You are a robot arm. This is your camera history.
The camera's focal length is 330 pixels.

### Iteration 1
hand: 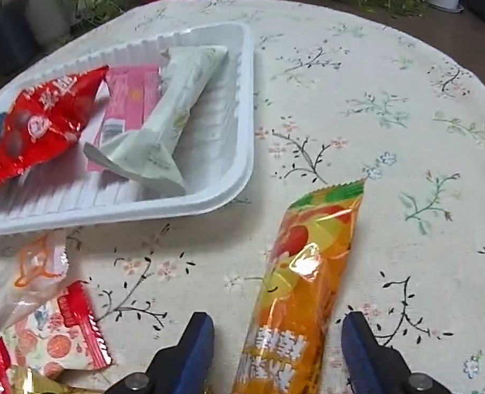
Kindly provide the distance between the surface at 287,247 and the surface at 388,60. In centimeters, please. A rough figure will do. 20
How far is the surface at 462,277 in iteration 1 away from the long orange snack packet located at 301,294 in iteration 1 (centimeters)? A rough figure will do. 8

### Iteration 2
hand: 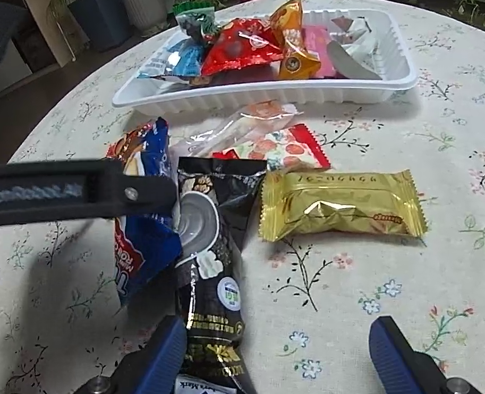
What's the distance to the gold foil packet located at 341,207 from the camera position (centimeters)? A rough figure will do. 16
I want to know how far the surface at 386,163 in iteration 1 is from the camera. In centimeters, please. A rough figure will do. 16
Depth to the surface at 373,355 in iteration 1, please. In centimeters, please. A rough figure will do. 8
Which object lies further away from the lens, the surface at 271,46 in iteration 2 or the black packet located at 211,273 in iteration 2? surface at 271,46 in iteration 2
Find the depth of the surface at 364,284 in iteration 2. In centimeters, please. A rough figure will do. 15
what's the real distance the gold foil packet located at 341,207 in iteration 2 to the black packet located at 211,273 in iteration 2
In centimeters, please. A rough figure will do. 7
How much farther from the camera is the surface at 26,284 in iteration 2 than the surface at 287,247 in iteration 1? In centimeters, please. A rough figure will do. 10
